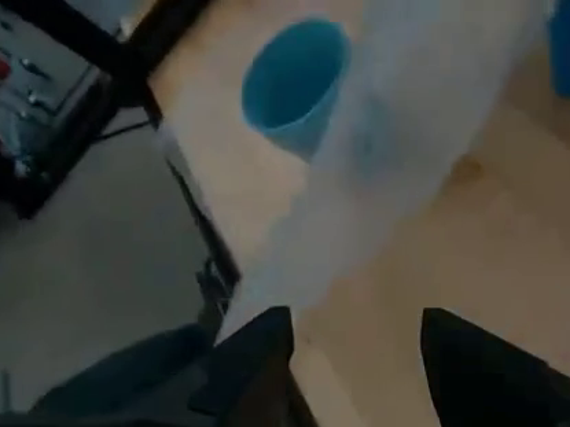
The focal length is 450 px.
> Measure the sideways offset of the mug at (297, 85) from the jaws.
Something like 2.0 cm to the left.
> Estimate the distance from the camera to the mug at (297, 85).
Approximately 34.5 cm.
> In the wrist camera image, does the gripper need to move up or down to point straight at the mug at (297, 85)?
Shift up.
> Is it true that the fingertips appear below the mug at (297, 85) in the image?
Yes.
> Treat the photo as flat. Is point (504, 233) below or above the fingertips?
Point (504, 233) appears above the fingertips in the photo.
